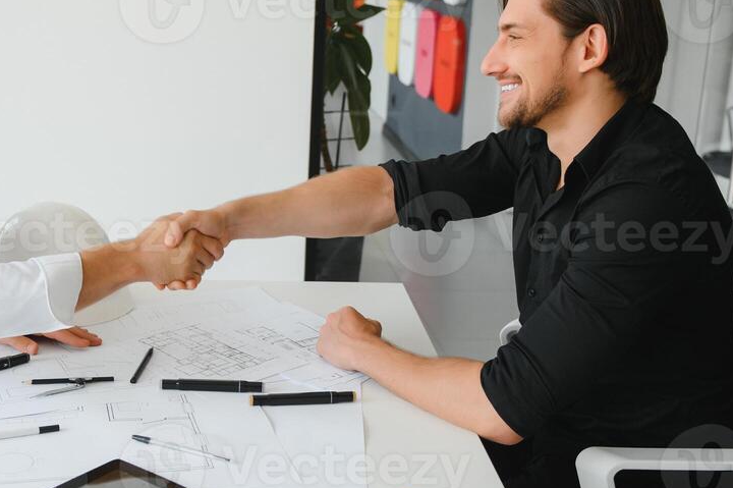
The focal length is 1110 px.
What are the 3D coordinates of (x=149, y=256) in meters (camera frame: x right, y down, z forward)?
(-0.40, 0.02, 2.01)

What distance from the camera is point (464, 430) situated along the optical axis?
173cm

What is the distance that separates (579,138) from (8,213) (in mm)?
2058

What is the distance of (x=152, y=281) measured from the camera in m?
2.06

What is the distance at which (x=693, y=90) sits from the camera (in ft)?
11.7

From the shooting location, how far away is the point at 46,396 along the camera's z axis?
5.65 ft

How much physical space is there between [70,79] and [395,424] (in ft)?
6.75

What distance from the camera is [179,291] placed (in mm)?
2313

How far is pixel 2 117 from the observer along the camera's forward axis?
132 inches

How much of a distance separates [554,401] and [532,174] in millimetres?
661

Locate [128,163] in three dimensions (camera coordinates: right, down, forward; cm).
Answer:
(-75, -26, 345)

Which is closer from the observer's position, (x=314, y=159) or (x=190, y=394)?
(x=190, y=394)

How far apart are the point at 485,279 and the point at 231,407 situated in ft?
7.29

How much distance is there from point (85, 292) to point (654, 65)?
106 centimetres

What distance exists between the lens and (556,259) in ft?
6.54

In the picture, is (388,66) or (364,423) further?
(388,66)

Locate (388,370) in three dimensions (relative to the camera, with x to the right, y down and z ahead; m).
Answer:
(0.03, 0.21, 1.82)

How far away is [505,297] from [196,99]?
1247 mm

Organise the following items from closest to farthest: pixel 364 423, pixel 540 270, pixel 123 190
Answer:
pixel 364 423
pixel 540 270
pixel 123 190

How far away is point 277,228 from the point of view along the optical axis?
2.38 metres

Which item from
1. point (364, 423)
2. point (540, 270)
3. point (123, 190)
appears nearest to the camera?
point (364, 423)

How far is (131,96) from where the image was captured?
11.1 ft
